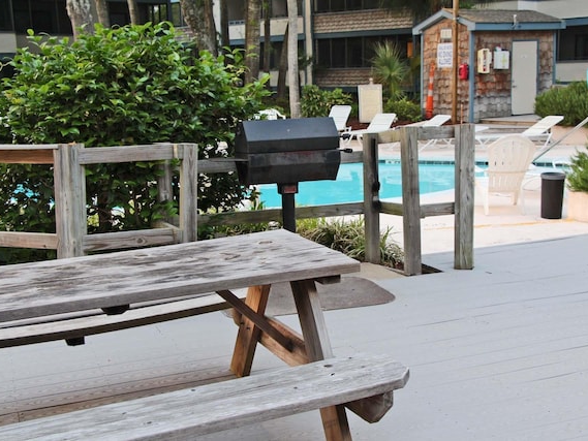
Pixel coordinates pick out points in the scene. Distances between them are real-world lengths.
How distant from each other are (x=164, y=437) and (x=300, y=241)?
4.44 feet

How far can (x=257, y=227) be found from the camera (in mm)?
6668

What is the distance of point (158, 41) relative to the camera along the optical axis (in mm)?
5726

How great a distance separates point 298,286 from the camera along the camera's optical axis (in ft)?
9.99

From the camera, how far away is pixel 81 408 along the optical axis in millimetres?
3377

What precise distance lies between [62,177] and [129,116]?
99 centimetres

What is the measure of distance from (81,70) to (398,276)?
2826 millimetres

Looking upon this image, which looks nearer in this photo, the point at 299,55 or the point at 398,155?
the point at 398,155

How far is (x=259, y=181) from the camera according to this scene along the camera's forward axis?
538 cm

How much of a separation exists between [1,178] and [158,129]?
1163mm

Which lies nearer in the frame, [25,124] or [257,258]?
[257,258]

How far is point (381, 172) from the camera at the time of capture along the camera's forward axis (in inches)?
646

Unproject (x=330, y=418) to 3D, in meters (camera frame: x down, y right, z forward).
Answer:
(0.73, 0.13, 2.80)

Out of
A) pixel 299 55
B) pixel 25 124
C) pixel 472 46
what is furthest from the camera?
pixel 299 55

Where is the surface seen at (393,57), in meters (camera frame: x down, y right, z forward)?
(-6.28, 3.82, 29.17)

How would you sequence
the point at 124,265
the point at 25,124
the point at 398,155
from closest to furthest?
the point at 124,265 → the point at 25,124 → the point at 398,155

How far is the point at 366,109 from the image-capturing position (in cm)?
2630

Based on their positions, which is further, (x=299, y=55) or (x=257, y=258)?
(x=299, y=55)

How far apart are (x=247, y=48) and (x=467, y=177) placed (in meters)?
15.0

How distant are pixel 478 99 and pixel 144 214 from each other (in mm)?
21041

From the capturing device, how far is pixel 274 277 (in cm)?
279

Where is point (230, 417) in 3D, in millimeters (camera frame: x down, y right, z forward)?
(603, -192, 2320)

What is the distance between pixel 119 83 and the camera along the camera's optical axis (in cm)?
555
